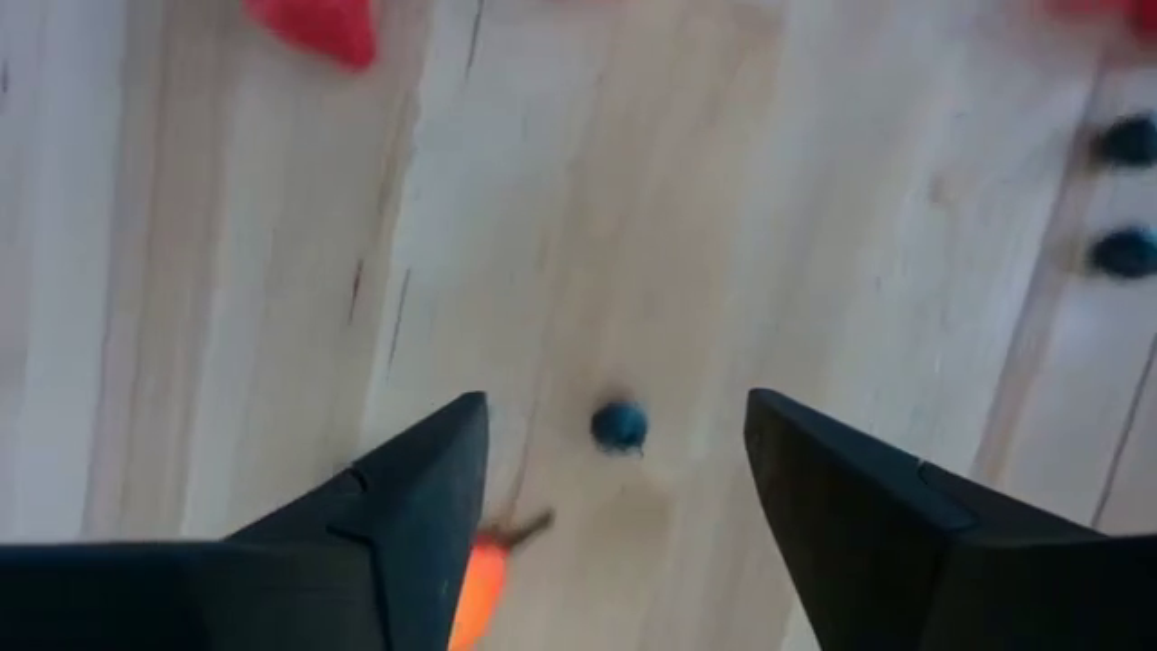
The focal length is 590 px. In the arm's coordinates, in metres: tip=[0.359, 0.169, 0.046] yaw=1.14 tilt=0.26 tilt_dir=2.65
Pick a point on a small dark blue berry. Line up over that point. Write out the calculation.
Small dark blue berry: at (620, 418)
Where the gripper would land: (609, 372)
Gap right in the image ≈ 0.003 m
Gap up in the image ≈ -0.013 m
Image right, in the arm's axes = (cos(yaw), sin(yaw)) = (cos(1.14), sin(1.14)) = (0.418, 0.909)
Image up, in the arm's axes = (-sin(yaw), cos(yaw)) = (-0.909, 0.418)
Move = gap right · image right + gap up · image up = 0.003 · (0.418, 0.909) + (-0.013) · (-0.909, 0.418) = (0.013, -0.003) m
New position = tip + move = (0.359, 0.169) + (0.013, -0.003) = (0.372, 0.166) m
Distance to move = √(0.013² + (-0.003)²) = 0.013 m
Lined up before moving (within 0.02 m)? 0.013 < 0.02, so yes
